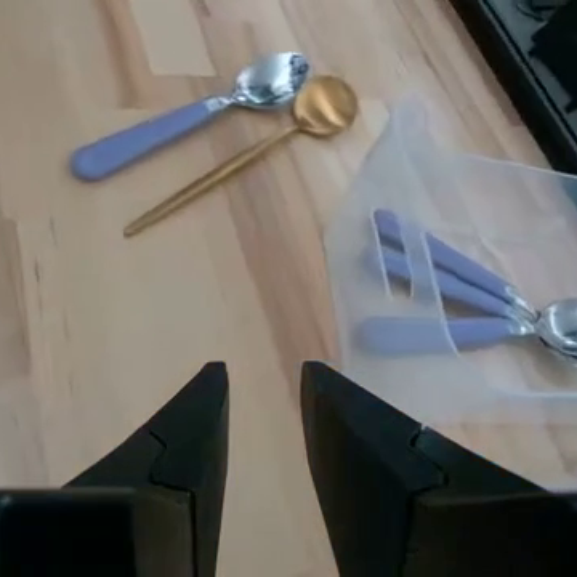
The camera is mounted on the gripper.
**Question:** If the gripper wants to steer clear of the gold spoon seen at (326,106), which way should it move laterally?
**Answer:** left

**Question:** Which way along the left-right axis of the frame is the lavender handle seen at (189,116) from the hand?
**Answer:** left

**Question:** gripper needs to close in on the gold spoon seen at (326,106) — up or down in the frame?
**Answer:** up

